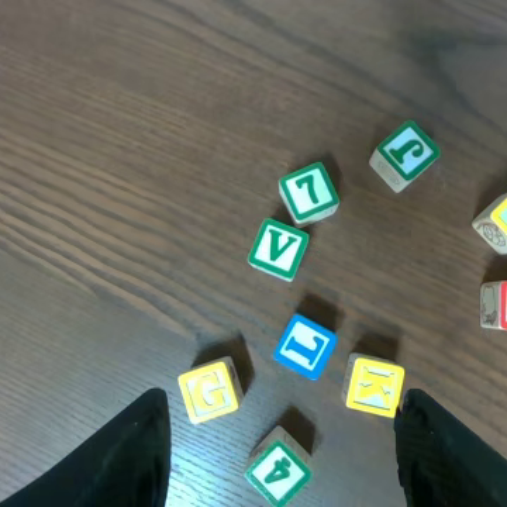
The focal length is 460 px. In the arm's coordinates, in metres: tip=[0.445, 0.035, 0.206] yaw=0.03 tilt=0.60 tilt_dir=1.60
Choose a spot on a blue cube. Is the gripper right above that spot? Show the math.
Blue cube: pixel (302, 352)
Spot straight below the gripper: (278, 353)
Offset right in the image ≈ 0.014 m
Offset up in the image ≈ 0.001 m
Image right, in the arm's axes = (cos(yaw), sin(yaw)) = (cos(0.03), sin(0.03)) = (1.000, 0.030)
Image up, in the arm's axes = (-sin(yaw), cos(yaw)) = (-0.030, 1.000)
Move = offset right * image right + offset up * image up = 0.014 * (1.000, 0.030) + 0.001 * (-0.030, 1.000) = (0.014, 0.001) m
New position = tip + move = (0.445, 0.035) + (0.014, 0.001) = (0.459, 0.036) m
Distance to move = sqrt(0.014^2 + 0.001^2) = 0.014 m
Lined up (within 0.02 m)? 0.014 < 0.02, so yes
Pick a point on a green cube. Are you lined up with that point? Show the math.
Green cube: pixel (278, 473)
Spot straight below the gripper: (278, 353)
Offset right in the image ≈ 0.000 m
Offset up in the image ≈ -0.069 m
Image right, in the arm's axes = (cos(yaw), sin(yaw)) = (cos(0.03), sin(0.03)) = (1.000, 0.030)
Image up, in the arm's axes = (-sin(yaw), cos(yaw)) = (-0.030, 1.000)
Move = offset right * image right + offset up * image up = 0.000 * (1.000, 0.030) + (-0.069) * (-0.030, 1.000) = (0.002, -0.069) m
New position = tip + move = (0.445, 0.035) + (0.002, -0.069) = (0.447, -0.034) m
Distance to move = sqrt(0.002^2 + (-0.069)^2) = 0.069 m
Lined up (within 0.02 m)? 0.069 >= 0.02, so no
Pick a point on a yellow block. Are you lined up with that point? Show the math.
Yellow block: pixel (209, 385)
Spot straight below the gripper: (278, 353)
Offset right in the image ≈ -0.042 m
Offset up in the image ≈ -0.019 m
Image right, in the arm's axes = (cos(yaw), sin(yaw)) = (cos(0.03), sin(0.03)) = (1.000, 0.030)
Image up, in the arm's axes = (-sin(yaw), cos(yaw)) = (-0.030, 1.000)
Move = offset right * image right + offset up * image up = -0.042 * (1.000, 0.030) + (-0.019) * (-0.030, 1.000) = (-0.041, -0.020) m
New position = tip + move = (0.445, 0.035) + (-0.041, -0.020) = (0.404, 0.015) m
Distance to move = sqrt((-0.041)^2 + (-0.020)^2) = 0.046 m
Lined up (within 0.02 m)? 0.046 >= 0.02, so no
